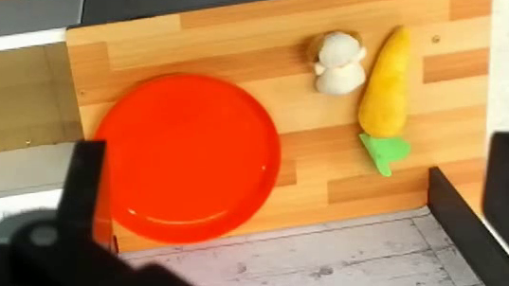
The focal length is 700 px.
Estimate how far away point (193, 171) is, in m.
0.698
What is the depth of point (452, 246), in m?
0.670
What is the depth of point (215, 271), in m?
0.693
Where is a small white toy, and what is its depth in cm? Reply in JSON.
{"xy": [339, 63], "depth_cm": 62.8}
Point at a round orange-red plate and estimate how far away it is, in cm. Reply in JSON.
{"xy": [190, 154], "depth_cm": 69.1}
